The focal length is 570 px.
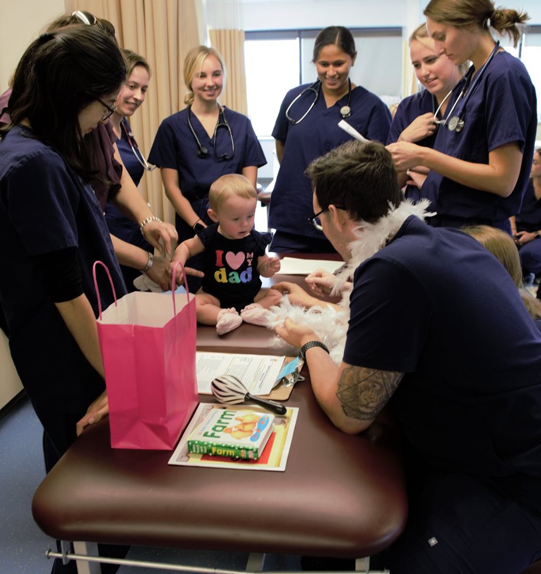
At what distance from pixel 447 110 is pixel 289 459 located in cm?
151

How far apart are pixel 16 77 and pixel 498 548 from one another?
1.32m

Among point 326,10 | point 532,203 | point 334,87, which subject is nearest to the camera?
point 334,87

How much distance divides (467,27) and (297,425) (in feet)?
4.54

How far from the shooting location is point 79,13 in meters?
1.45

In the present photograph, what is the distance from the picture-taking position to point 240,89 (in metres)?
5.67

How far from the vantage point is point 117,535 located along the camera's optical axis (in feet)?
3.11

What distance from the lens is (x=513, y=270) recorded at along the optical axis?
1.54m

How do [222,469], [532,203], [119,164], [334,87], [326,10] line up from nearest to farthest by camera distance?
[222,469], [119,164], [334,87], [532,203], [326,10]

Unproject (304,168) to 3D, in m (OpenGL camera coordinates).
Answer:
(0.16, 0.54, -2.59)

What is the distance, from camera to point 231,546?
0.92 m

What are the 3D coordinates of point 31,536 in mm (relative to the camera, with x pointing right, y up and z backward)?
(-821, -856, -1965)

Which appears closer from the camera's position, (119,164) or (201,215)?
(119,164)

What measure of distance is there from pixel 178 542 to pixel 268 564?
104 centimetres

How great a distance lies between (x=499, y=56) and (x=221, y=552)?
1845 mm

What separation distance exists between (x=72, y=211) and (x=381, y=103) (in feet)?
5.90

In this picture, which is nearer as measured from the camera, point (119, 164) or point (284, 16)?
point (119, 164)

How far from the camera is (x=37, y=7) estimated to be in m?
2.64

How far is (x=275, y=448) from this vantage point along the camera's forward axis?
1091mm

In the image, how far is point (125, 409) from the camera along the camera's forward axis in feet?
3.49

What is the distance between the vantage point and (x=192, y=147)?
274 cm

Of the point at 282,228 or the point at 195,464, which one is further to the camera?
the point at 282,228

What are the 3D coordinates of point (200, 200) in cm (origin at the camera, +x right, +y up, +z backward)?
(-34, 42, -276)
